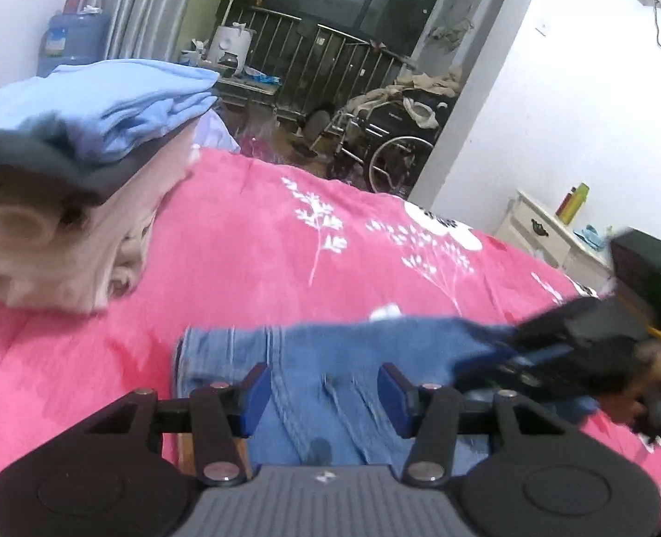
### Give me the depth of the surface at (339, 15).
about 94.0 inches

### What's the distance from my viewpoint to the surface at (349, 25)?
about 96.1 inches

### Which is the more faraway one, the surface at (460, 216) or the surface at (437, 398)?
the surface at (460, 216)

### How far is the surface at (131, 92) from me, looking through this camera?
about 6.7 inches

### I'd like the distance from the camera to the surface at (114, 371).
about 7.8 inches

### Guess how far the surface at (98, 37) is from the lens.
about 34.7 inches

### What distance is there between the surface at (114, 371) and the surface at (339, 15)?
about 123.4 inches

### How far does the surface at (131, 92) sit from the surface at (98, 37)?
about 51.7 inches

